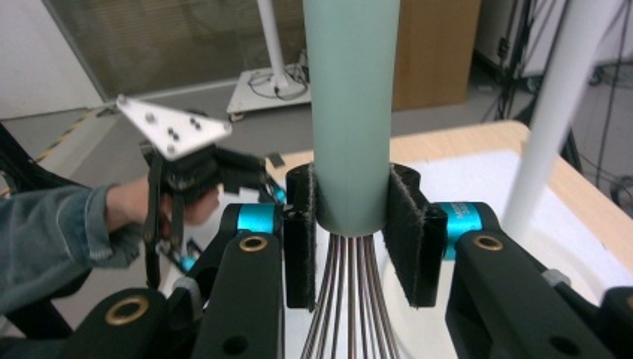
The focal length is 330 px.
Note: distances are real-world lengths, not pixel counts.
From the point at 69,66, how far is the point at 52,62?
104mm

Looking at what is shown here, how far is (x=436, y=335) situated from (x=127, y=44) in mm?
2770

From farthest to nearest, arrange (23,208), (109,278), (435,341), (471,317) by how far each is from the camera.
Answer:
1. (109,278)
2. (23,208)
3. (435,341)
4. (471,317)

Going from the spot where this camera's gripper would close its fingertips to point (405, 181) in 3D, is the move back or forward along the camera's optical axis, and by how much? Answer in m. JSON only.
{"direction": "back", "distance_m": 0.020}

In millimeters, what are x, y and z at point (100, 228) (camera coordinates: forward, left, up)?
(356, 239, -55)

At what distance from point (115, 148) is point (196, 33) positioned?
999 mm

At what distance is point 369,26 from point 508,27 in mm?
2096

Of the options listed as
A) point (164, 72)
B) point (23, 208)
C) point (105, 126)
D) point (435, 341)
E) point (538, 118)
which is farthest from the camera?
point (164, 72)

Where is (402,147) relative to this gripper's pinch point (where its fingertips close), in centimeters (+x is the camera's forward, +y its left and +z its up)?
(45.5, -14.1, 6.1)

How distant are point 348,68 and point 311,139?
1665 mm

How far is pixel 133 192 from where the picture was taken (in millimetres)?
347

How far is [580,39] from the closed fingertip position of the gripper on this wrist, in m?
0.155

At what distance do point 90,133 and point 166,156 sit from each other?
2.416 meters

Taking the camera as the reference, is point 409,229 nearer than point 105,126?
Yes

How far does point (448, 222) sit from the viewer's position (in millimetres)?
78

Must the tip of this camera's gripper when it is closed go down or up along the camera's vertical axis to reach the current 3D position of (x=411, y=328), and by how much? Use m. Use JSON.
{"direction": "down", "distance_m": 0.133}

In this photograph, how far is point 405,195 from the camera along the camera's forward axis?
8.7cm

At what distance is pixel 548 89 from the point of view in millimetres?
187

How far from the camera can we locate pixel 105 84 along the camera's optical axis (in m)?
2.507

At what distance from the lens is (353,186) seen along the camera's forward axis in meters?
0.091

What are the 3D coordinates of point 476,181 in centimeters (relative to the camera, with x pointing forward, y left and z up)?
(45.4, -22.5, -0.5)

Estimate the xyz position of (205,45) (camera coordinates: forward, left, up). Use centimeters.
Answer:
(237.9, 82.0, 97.6)

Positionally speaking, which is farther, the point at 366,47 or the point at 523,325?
the point at 366,47

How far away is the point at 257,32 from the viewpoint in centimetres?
235.3

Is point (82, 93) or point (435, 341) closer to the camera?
point (435, 341)

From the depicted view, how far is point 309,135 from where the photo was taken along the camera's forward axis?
5.811ft

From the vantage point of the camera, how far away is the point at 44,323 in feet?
1.558
